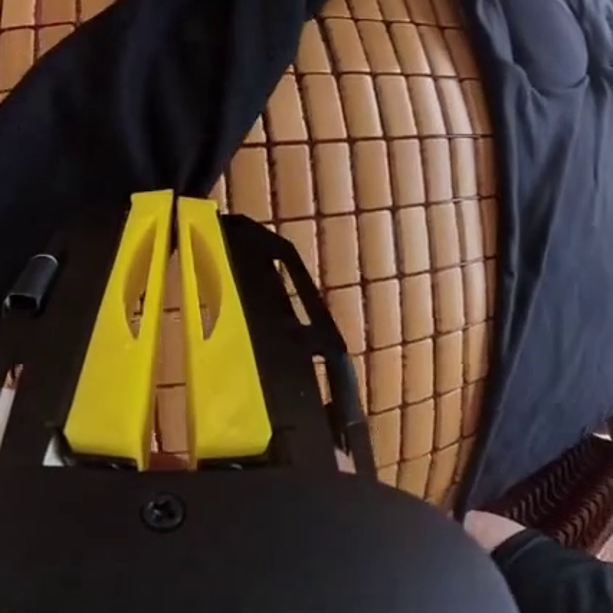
The z-distance from the camera to the point at x=347, y=101 is 21 centimetres.
From the lens, the point at x=190, y=138 is about 17 centimetres away.
By my estimate, the point at x=376, y=160 is 22 centimetres from the camera.
By my estimate, the point at x=531, y=238 is 27 centimetres from the camera.
Taking depth into account, the point at x=141, y=176 and the point at x=376, y=160 are 13 centimetres apart.
Along the camera's viewing axis, the point at x=94, y=363 is 7 centimetres out.
A straight line from the point at x=531, y=238 to the point at x=190, y=138 would be 24 centimetres long.
The Euclidean distance from the point at x=347, y=101 to the point at x=94, y=363 measures 20 centimetres.
